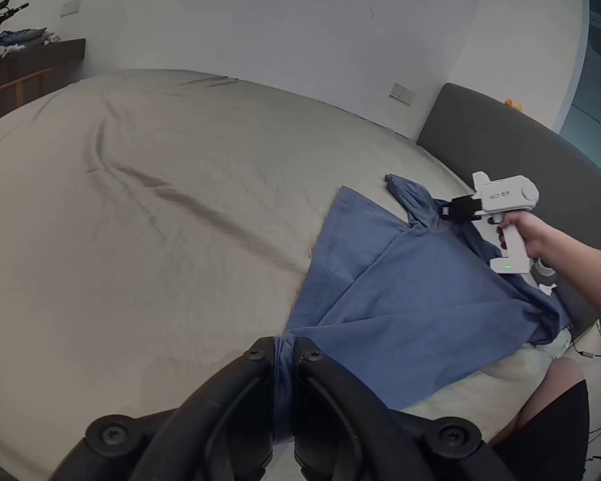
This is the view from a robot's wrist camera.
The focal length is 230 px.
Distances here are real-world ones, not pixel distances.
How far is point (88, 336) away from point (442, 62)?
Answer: about 73.7 inches
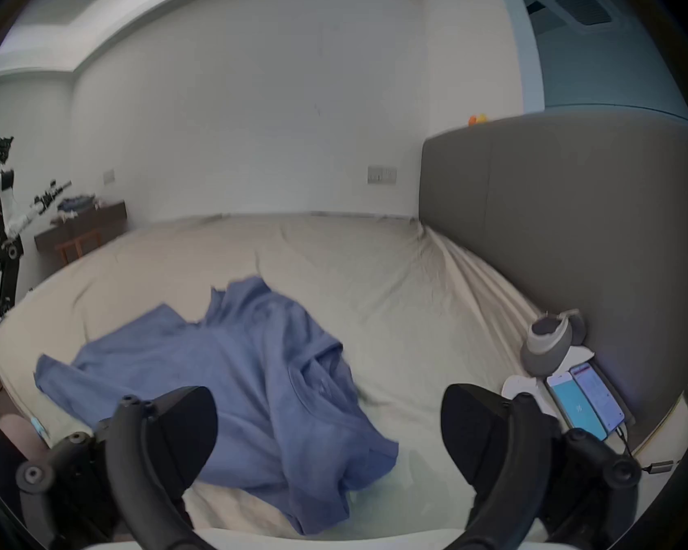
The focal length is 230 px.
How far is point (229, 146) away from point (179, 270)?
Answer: about 36.1 inches
